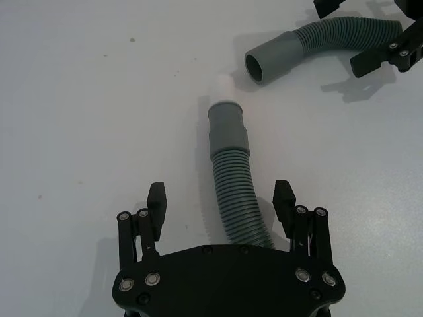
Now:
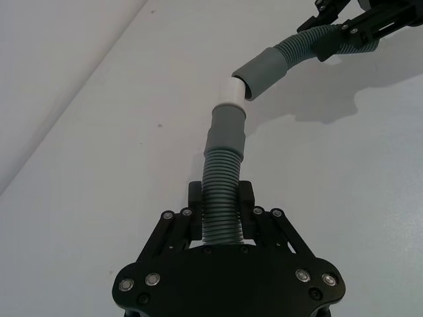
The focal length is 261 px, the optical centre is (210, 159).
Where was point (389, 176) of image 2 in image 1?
[383, 148]
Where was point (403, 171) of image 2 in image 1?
[397, 146]
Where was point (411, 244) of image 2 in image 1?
[391, 219]
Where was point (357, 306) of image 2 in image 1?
hidden
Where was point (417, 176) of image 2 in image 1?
[410, 153]
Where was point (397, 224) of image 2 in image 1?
[381, 197]
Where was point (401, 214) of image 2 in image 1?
[387, 188]
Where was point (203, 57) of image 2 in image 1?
out of view
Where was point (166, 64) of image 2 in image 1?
out of view
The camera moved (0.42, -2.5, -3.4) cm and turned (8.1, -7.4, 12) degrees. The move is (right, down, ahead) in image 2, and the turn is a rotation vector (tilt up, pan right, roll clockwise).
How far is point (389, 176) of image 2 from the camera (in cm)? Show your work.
In image 1: (383, 148)
Lens distortion: small
Without the rotation = (383, 148) rotated by (-8.1, 7.4, -12) degrees = (432, 143)
Shift in x = 432 - 389 = 43 px
Pixels from centre = 432 - 210 = 222 px
Depth = (focal length * move right - pixels from centre * move ahead) / shift = (261 * 0.42 - 222 * (-3.4)) / 43 = (109.62 - (-754.8)) / 43 = 864.42 / 43 = 20.1 cm
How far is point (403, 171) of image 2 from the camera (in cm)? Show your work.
In image 1: (397, 146)
Lens distortion: small
Without the rotation = (397, 146) rotated by (-8.1, 7.4, -12) degrees = (448, 137)
Shift in x = 448 - 403 = 45 px
Pixels from centre = 448 - 210 = 238 px
Depth = (focal length * move right - pixels from centre * move ahead) / shift = (261 * 0.42 - 238 * (-3.4)) / 45 = (109.62 - (-809.2)) / 45 = 918.82 / 45 = 20.4 cm
